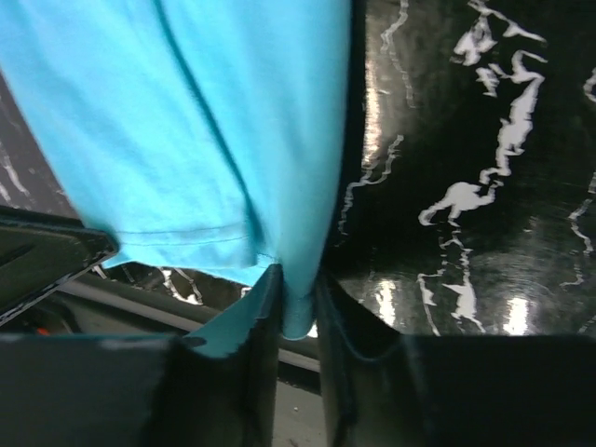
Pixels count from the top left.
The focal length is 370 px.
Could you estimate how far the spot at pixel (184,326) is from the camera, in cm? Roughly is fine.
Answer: 24
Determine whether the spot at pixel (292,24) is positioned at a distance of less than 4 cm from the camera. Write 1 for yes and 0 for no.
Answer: 0
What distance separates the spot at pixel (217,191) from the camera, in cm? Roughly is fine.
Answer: 15
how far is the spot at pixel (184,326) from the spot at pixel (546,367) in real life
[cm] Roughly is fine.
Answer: 23
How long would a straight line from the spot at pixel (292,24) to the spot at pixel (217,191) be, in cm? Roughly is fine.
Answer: 7
